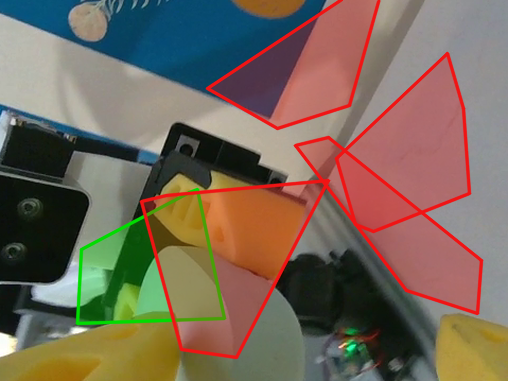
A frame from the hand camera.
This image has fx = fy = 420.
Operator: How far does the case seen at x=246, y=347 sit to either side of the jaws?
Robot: 0.013 metres to the left.
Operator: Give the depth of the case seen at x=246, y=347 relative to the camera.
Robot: Roughly 0.087 metres.
